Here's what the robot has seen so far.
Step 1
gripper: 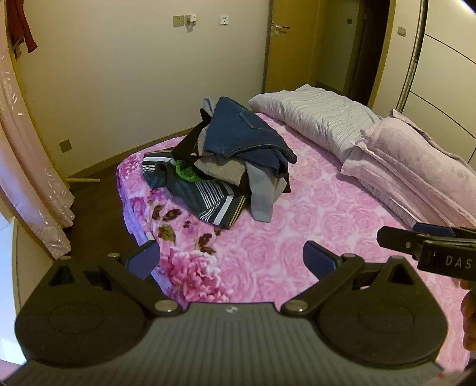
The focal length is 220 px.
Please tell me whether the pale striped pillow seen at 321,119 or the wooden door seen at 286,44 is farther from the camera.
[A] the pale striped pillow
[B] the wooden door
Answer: [B]
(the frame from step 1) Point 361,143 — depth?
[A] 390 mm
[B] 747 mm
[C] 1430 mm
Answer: [B]
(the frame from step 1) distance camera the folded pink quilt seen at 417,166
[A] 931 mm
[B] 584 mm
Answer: [B]
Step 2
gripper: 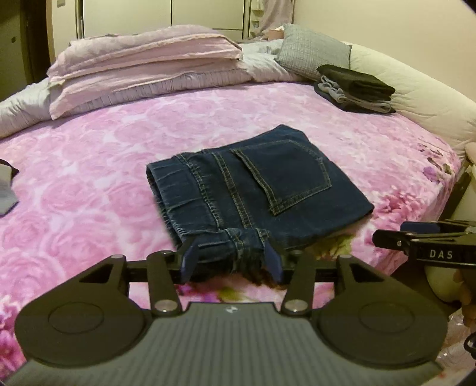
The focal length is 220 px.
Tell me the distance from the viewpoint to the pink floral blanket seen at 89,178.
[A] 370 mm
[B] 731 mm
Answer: [A]
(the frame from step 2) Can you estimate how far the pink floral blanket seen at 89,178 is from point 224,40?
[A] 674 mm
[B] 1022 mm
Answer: [A]
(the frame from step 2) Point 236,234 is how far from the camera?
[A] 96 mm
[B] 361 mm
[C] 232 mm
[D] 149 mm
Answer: [C]
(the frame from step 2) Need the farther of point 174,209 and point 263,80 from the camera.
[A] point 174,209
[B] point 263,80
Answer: [B]
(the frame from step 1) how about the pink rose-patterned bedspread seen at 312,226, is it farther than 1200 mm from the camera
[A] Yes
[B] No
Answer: [B]
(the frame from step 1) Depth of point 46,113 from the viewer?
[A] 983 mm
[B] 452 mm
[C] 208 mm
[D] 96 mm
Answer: [A]
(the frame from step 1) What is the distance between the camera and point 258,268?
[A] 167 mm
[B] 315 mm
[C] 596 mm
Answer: [C]
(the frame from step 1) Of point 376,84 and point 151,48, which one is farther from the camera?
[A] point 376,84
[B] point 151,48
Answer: [A]
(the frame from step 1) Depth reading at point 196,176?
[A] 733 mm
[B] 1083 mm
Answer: [A]
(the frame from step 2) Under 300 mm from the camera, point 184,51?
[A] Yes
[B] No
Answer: [B]
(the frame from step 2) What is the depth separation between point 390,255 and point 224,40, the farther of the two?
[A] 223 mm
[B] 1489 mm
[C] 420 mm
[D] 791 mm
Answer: [C]
